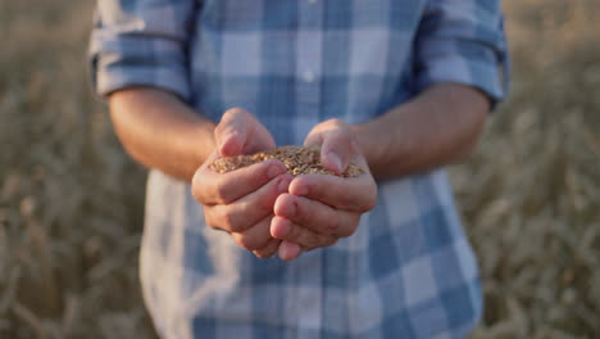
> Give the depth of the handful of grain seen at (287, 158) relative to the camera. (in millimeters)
734
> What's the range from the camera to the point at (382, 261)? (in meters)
0.841
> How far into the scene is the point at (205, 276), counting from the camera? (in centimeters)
84.5
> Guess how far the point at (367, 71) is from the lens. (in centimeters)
81.7
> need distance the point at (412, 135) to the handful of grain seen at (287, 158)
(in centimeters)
13.9
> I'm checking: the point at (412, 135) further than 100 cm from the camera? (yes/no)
no
